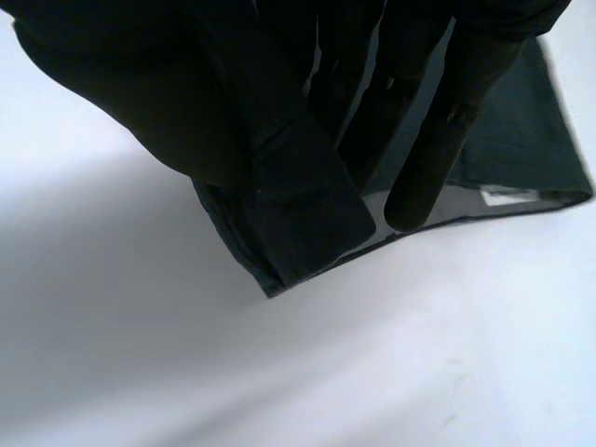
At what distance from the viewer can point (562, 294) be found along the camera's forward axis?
29.6 cm

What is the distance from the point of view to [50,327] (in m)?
0.15

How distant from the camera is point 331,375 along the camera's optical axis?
198 mm

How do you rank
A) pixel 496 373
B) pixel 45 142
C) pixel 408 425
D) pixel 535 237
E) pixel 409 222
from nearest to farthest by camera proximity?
pixel 409 222 → pixel 45 142 → pixel 408 425 → pixel 496 373 → pixel 535 237

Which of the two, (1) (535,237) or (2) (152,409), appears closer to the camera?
(2) (152,409)

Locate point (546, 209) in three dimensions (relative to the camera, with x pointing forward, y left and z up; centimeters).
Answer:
(31.4, -21.7, 1.0)

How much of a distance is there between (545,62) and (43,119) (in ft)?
1.42

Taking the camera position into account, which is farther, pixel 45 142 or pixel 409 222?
pixel 45 142

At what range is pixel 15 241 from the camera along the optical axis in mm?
156

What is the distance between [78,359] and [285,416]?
3.91 inches

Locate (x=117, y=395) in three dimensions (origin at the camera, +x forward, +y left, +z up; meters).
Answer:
(0.156, 0.076, -0.075)

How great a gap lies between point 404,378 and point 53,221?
0.667 ft

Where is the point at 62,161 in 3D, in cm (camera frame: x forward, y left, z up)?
(16.9, 10.8, 2.7)

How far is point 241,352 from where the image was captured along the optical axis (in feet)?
0.59

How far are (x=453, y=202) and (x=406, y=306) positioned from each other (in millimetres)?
90

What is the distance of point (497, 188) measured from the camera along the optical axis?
0.949 feet

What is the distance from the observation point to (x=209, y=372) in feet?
0.57

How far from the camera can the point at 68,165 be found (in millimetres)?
170

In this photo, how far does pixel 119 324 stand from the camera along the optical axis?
0.16 m

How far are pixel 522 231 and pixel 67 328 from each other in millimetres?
316

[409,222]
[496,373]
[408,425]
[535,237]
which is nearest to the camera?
[409,222]

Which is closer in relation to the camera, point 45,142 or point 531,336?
point 45,142

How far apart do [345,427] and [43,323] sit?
15.5 cm
